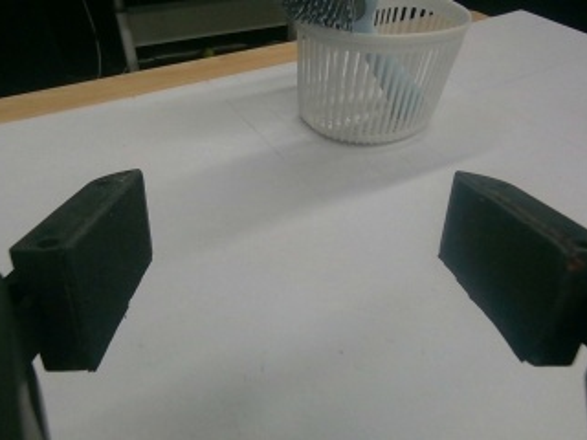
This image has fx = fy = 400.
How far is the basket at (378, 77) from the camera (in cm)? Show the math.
Actual span ≈ 12.3 cm
Opposite edges: (298, 72), (450, 72)
Span in the image = 450 - 298 = 152 px
Depth = focal length * actual span / span in the image = 400 * 12.3 / 152 = 32.4 cm
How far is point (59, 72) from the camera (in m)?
1.477
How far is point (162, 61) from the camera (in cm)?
203.3
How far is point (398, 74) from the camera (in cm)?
29.7
